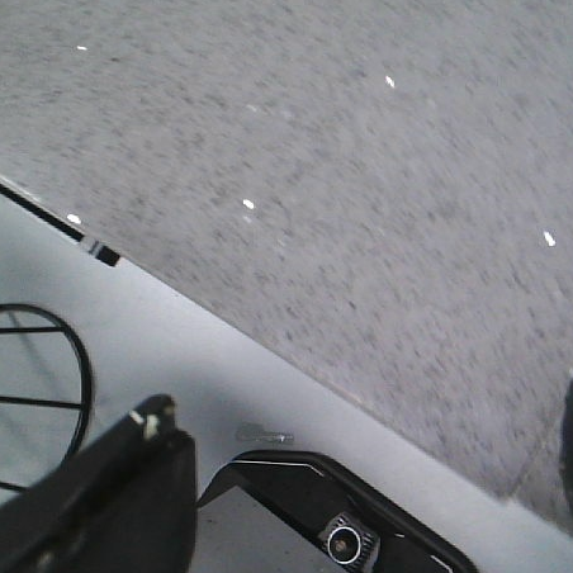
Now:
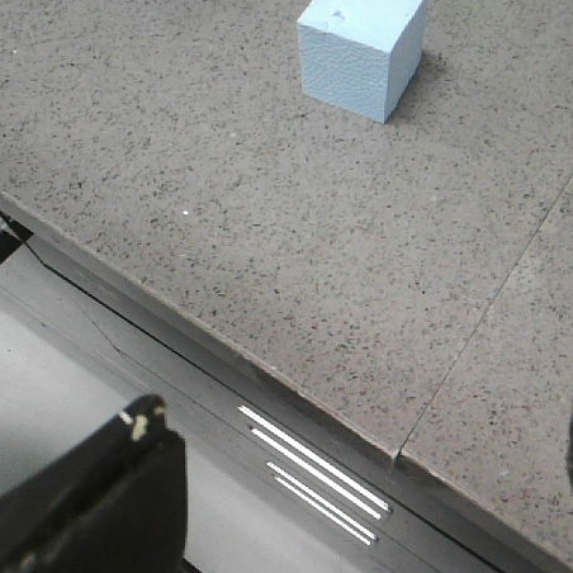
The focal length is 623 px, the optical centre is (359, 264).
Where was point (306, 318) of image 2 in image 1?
[388, 340]
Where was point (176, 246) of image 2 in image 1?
[242, 267]
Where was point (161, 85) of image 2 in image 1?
[207, 74]
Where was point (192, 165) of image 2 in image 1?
[248, 166]
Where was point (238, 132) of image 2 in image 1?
[294, 117]
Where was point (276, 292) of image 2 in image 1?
[353, 310]
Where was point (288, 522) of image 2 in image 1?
hidden
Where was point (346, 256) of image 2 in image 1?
[429, 257]
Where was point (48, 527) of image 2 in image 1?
on the gripper
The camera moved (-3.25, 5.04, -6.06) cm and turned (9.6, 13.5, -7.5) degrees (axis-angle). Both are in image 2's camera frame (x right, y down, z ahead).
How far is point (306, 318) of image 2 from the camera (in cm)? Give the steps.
In image 1: (388, 340)
Lens distortion: small
With the camera's turn undone = (388, 340) rotated by (-9.6, -13.5, 7.5) degrees = (220, 445)
Shift in y = 445 - 318 = 127 px
Pixels from centre = 445 - 264 = 181 px
Depth = (focal length · move down - pixels from centre · move ahead) / shift = (623 · 5.04 - 181 · (-6.06)) / 127 = (3139.92 - (-1096.86)) / 127 = 4236.78 / 127 = 33.4 cm
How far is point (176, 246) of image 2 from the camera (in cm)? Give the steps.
In image 1: (242, 267)
Lens distortion: small
With the camera's turn undone = (242, 267) rotated by (-9.6, -13.5, 7.5) degrees = (71, 350)
Shift in x = 71 - 176 = -105 px
Pixels from centre = 71 - 359 = -288 px
Depth = (focal length · move right - pixels from centre · move ahead) / shift = (623 · (-3.25) - (-288) · (-6.06)) / (-105) = (-2024.75 - 1745.28) / (-105) = -3770.03 / (-105) = 35.9 cm
